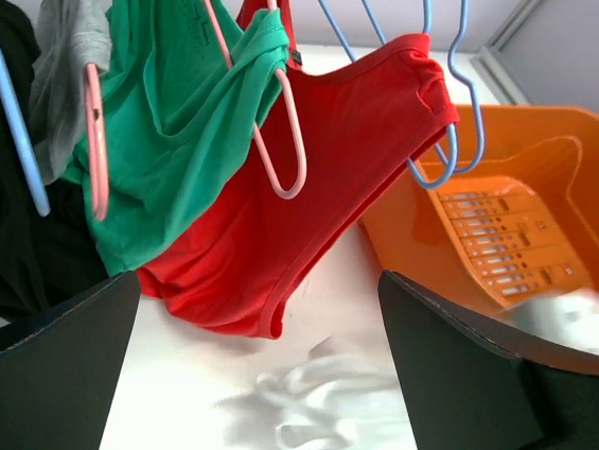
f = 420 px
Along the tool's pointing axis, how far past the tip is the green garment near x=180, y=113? around 7.9 inches
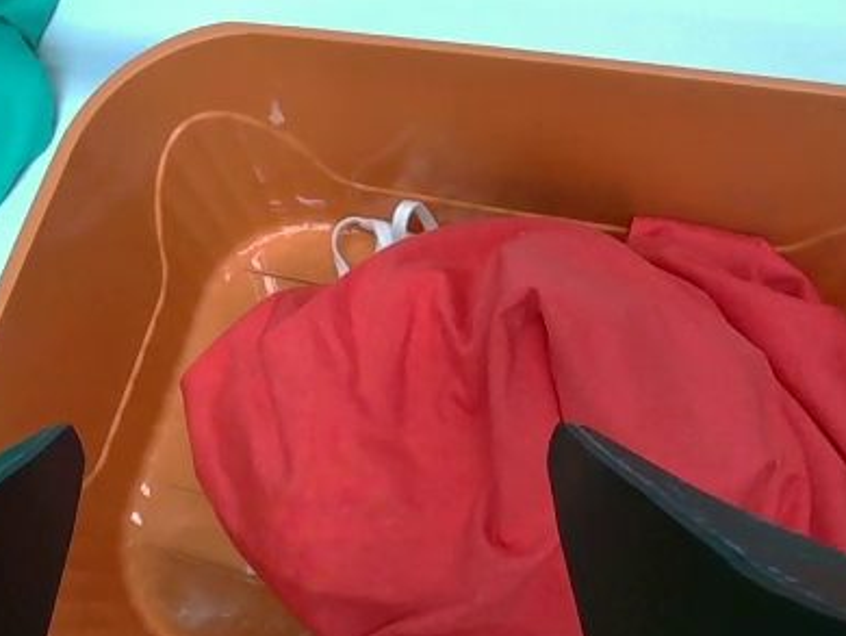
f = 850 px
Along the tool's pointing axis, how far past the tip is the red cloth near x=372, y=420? around 4.1 inches
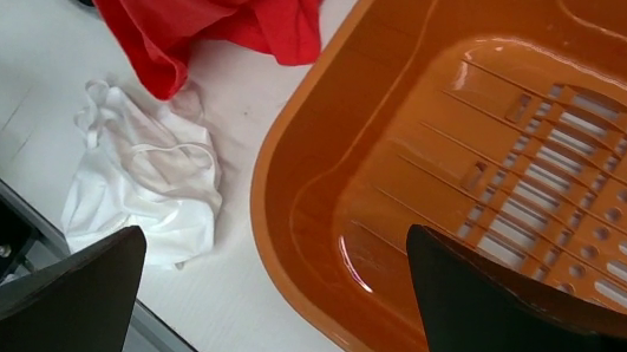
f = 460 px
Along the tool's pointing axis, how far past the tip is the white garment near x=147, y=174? around 7.1 inches
